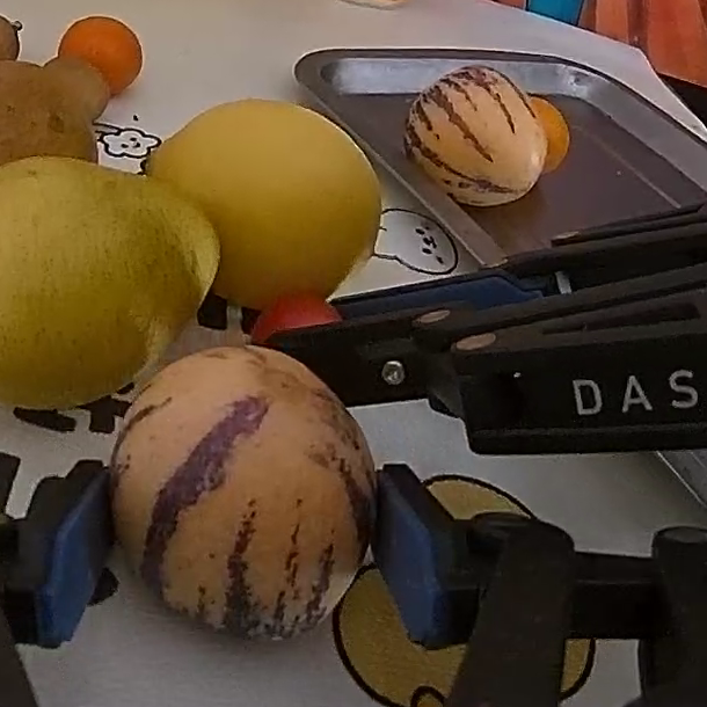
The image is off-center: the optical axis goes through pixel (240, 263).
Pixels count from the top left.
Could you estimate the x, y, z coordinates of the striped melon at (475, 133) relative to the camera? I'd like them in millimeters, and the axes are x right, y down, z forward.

(82, -50, 290)

